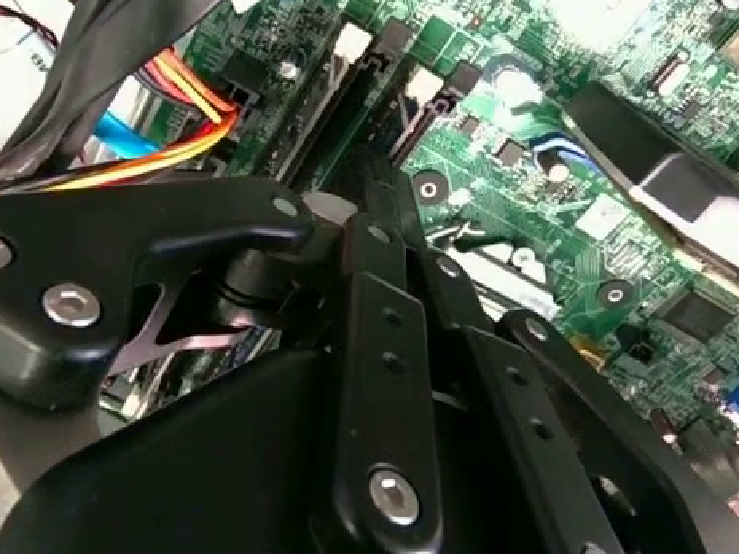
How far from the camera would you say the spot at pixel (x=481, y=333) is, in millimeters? Around 108 mm.
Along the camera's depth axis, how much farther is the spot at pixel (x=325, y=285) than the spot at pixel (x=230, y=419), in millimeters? Around 41 mm.
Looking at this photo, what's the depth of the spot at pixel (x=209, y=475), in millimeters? Around 66 mm.
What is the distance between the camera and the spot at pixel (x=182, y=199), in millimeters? Around 101 mm.
